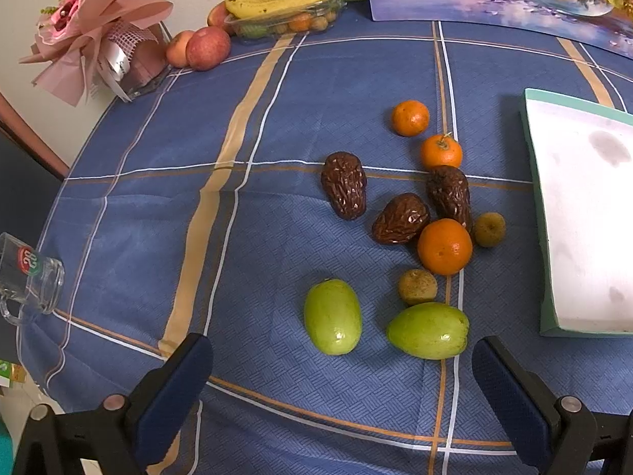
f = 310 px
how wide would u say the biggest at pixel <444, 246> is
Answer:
about 3.8cm
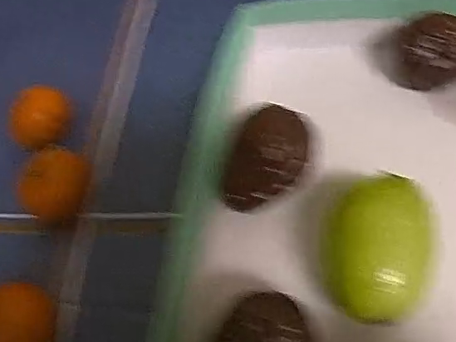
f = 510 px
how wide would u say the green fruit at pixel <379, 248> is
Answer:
about 3.8cm
